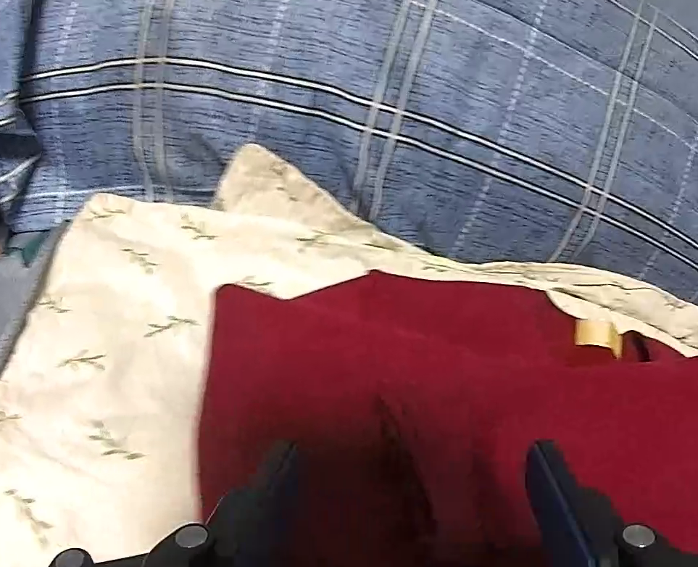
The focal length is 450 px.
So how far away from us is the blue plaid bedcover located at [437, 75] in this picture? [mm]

242 mm.

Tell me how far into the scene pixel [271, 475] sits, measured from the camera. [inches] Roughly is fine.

4 in.

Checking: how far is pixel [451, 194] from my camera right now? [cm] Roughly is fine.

27 cm.

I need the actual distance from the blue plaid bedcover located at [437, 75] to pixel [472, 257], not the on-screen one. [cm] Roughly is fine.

13 cm.

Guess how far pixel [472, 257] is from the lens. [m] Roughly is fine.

0.30 m.

